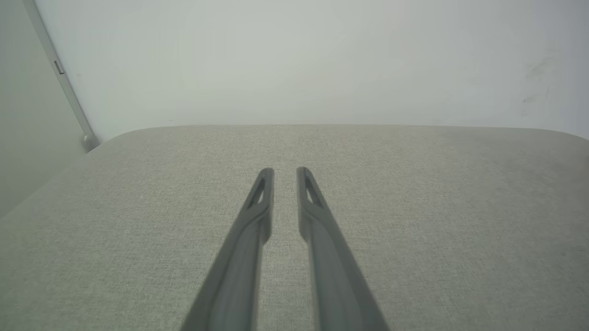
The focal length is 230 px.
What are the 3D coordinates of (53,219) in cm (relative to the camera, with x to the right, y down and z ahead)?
(-29.2, 7.5, 25.5)

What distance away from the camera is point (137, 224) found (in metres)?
0.244

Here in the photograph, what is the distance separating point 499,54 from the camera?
0.602m

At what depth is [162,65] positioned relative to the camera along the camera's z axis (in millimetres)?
627

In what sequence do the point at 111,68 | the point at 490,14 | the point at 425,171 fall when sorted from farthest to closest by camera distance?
the point at 111,68
the point at 490,14
the point at 425,171

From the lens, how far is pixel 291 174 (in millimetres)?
321

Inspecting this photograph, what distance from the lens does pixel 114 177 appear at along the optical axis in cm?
32.3

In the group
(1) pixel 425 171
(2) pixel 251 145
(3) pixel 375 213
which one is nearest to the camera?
(3) pixel 375 213

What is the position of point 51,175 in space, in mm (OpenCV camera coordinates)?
(-694, 51, 606)

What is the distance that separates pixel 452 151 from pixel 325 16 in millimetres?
435

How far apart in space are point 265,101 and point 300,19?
0.774ft

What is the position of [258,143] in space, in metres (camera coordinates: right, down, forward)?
(-0.065, -0.026, 0.407)

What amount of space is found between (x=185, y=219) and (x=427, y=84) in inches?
27.83

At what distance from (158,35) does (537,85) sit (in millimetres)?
1109

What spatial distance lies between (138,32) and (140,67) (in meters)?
0.095

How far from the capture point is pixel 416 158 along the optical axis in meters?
0.357

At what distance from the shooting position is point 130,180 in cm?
31.4

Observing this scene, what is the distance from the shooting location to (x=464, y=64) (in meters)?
0.619

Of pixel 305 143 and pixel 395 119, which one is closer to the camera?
pixel 305 143

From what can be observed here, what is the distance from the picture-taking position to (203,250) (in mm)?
219

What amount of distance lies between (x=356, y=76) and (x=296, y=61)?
0.177 meters

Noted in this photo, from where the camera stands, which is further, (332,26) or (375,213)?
(332,26)
